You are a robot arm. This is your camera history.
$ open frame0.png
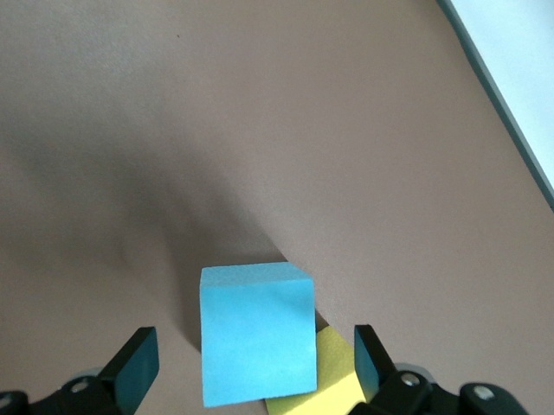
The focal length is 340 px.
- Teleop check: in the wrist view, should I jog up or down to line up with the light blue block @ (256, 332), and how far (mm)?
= down: 4
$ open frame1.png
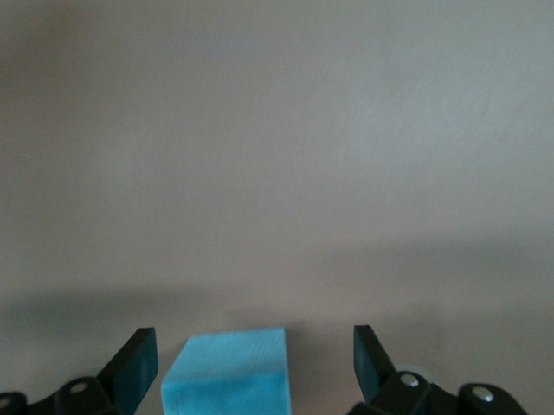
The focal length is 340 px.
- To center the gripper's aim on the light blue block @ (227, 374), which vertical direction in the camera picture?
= down
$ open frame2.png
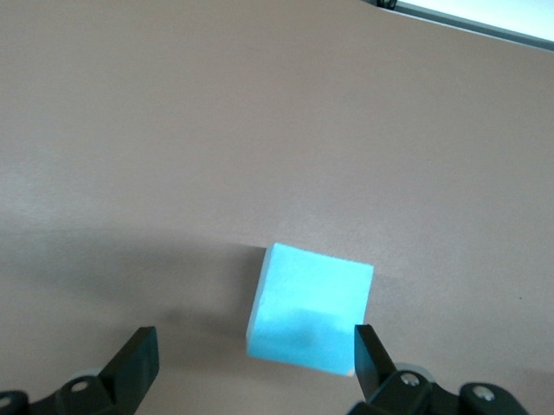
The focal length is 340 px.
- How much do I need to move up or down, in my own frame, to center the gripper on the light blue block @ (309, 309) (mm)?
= up: 2
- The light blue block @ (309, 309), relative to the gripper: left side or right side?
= right
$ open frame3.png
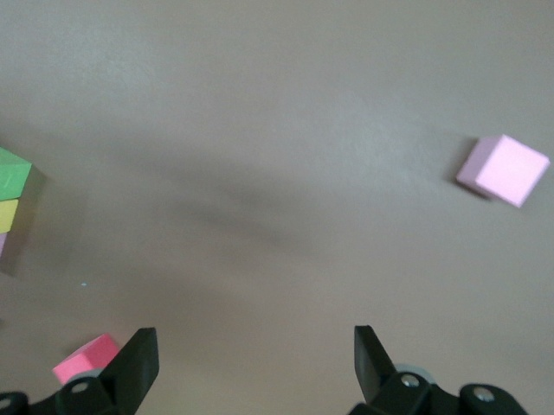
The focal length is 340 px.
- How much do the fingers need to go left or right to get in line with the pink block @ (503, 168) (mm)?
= right: 275
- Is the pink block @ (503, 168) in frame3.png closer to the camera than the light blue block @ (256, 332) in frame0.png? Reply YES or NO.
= NO
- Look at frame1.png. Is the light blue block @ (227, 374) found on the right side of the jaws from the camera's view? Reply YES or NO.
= NO
